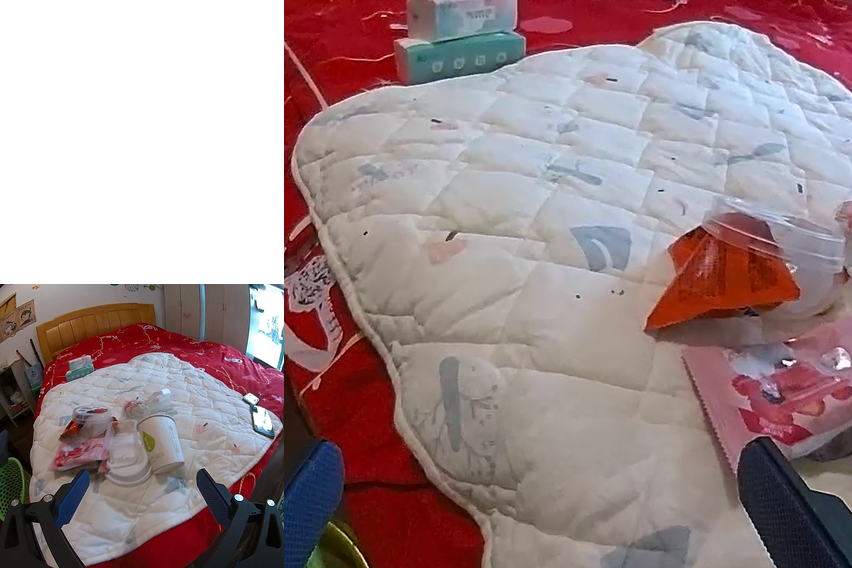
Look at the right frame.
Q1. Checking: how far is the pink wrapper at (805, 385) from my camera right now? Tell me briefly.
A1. Along the camera's viewing axis, the pink wrapper at (805, 385) is 22 cm out.

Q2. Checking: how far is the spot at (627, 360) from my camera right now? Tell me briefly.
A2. Along the camera's viewing axis, the spot at (627, 360) is 25 cm out.

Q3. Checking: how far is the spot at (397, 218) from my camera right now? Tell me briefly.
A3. Along the camera's viewing axis, the spot at (397, 218) is 33 cm out.

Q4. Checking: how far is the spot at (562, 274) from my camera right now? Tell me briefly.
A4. Along the camera's viewing axis, the spot at (562, 274) is 29 cm out.

